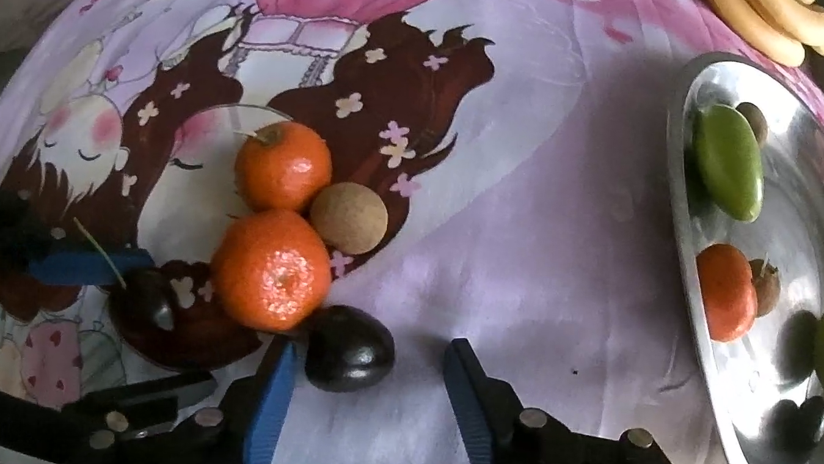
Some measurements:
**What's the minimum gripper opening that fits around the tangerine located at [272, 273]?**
39 mm

